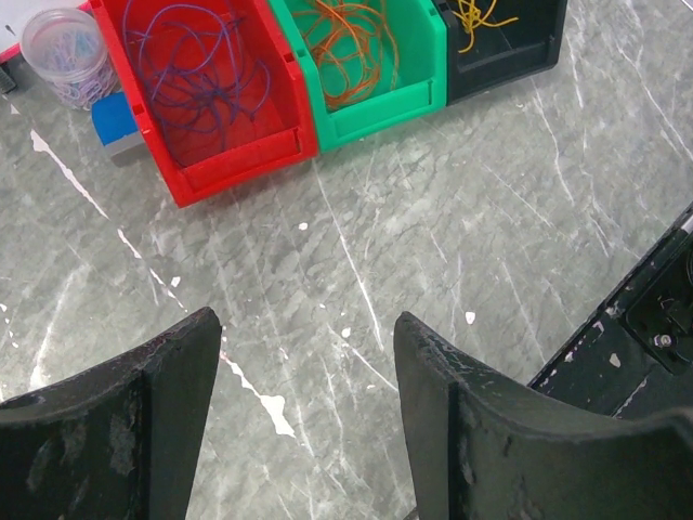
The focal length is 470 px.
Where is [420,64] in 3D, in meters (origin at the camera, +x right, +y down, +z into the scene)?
(0.062, -0.165, 0.399)

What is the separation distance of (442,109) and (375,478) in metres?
0.325

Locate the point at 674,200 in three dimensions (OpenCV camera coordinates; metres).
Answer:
(0.313, -0.056, 0.459)

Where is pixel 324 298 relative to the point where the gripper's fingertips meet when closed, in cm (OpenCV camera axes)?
(-0.5, 1.3, 23.3)

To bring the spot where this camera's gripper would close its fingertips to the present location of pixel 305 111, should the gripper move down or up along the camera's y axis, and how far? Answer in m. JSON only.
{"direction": "up", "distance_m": 0.130}

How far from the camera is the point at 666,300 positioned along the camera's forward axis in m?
0.423

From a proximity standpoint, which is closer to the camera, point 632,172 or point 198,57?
point 198,57

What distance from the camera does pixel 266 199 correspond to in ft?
1.288

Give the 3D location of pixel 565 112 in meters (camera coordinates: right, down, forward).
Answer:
(0.212, -0.143, 0.462)

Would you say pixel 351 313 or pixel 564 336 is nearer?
pixel 351 313

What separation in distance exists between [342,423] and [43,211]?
11.43 inches

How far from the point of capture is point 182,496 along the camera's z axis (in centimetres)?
10.9

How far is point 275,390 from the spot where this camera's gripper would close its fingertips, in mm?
231

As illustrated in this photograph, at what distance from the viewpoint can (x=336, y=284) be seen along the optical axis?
0.386 metres

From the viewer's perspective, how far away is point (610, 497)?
45 millimetres

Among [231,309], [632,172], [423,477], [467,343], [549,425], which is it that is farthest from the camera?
[632,172]

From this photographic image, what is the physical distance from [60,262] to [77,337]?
6.1 centimetres

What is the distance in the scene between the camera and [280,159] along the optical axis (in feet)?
1.205

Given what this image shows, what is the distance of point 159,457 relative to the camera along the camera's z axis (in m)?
0.094

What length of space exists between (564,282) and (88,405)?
42.0cm

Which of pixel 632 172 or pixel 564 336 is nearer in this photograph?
pixel 564 336

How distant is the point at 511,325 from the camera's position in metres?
0.403

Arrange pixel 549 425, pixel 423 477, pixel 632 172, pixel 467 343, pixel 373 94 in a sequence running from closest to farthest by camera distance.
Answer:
pixel 549 425
pixel 423 477
pixel 467 343
pixel 373 94
pixel 632 172

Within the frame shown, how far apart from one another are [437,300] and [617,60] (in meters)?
0.323

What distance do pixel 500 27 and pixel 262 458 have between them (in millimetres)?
449

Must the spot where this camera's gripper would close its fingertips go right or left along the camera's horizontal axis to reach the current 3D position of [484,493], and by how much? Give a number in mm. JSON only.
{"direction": "right", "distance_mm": 33}

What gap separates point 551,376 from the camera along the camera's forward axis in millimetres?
399
